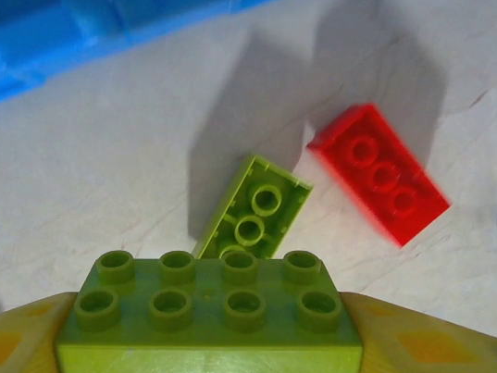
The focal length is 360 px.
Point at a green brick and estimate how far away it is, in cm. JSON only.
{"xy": [240, 325], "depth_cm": 7.7}
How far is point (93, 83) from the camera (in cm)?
17.4
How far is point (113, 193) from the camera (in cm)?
18.4
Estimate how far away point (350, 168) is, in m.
0.17
